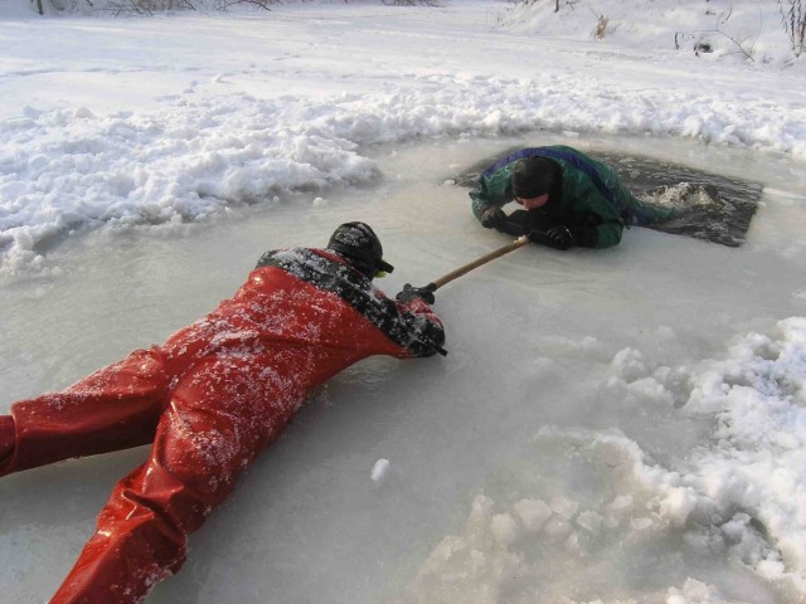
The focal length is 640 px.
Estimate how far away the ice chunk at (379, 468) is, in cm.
202.8
